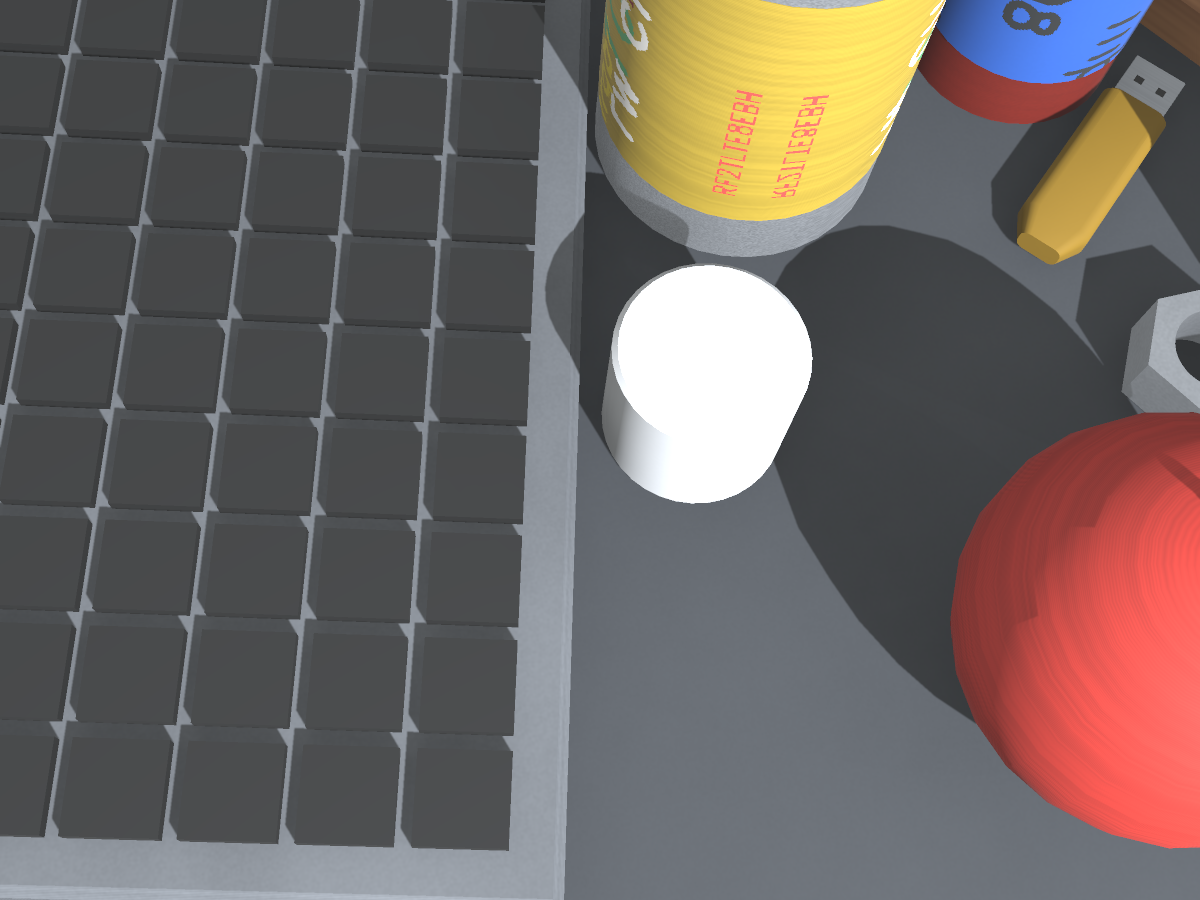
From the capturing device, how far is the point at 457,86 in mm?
296

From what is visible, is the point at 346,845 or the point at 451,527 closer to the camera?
the point at 346,845

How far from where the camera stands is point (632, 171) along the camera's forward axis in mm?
291

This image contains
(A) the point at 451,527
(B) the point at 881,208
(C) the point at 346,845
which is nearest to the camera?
(C) the point at 346,845

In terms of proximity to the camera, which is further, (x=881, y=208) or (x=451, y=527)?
(x=881, y=208)

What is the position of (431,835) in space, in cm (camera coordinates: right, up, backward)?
(-2.8, -6.3, -24.0)

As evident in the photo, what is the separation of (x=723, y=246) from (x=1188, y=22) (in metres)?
0.117

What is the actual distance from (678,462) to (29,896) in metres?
0.130

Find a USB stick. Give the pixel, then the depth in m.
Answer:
(1096,163), 0.304 m

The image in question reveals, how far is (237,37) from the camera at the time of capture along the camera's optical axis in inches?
11.55

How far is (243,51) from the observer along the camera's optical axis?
0.292 metres

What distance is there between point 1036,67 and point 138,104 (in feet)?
0.591

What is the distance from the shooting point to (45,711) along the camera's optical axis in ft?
0.800

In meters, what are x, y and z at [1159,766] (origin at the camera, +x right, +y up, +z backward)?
(0.082, -0.047, -0.216)

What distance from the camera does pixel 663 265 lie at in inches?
11.80

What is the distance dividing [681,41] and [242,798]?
14.5 centimetres

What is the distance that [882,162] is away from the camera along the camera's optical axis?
31.2 centimetres

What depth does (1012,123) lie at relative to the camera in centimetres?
31.7
